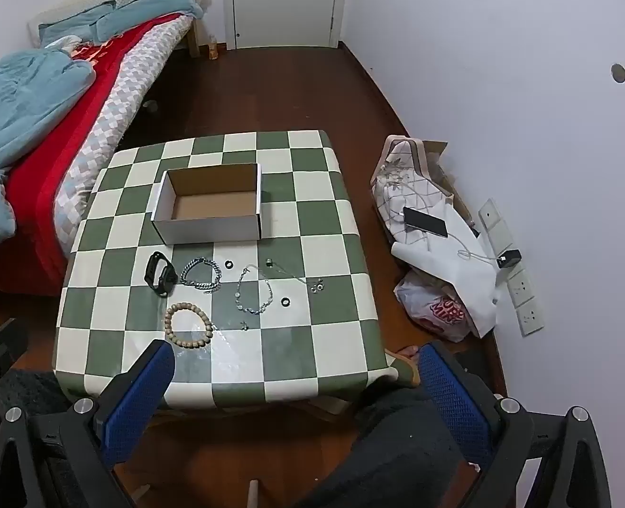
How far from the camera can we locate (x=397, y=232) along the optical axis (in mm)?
868

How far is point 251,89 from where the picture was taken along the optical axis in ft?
5.01

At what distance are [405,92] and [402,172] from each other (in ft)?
2.06

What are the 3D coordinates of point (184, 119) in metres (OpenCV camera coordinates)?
(-0.675, -0.726, 1.338)

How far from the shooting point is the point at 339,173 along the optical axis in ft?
1.94

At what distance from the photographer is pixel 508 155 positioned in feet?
2.28

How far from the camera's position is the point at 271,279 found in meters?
0.45

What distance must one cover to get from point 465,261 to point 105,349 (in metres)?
0.85

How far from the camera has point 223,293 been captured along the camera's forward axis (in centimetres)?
43.4

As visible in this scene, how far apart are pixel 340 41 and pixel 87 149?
7.326 ft

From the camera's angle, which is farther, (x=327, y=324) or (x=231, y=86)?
(x=231, y=86)

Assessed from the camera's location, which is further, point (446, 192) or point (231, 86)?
point (231, 86)

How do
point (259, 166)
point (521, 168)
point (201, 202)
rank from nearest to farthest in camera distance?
point (259, 166)
point (201, 202)
point (521, 168)

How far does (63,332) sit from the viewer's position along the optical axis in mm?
355

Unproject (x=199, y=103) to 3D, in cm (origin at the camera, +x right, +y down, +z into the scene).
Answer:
(-63.3, -87.0, 142.8)

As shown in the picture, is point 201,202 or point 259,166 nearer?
point 259,166

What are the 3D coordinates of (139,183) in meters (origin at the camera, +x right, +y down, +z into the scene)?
(-0.368, -0.154, 0.534)

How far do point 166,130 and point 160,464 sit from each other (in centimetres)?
145.9

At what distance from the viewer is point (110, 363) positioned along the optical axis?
1.146 feet

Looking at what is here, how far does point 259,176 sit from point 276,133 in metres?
0.23

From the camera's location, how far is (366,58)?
160.6 centimetres

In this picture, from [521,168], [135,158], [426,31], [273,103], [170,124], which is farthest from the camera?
[273,103]

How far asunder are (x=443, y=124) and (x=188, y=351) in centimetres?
113.4
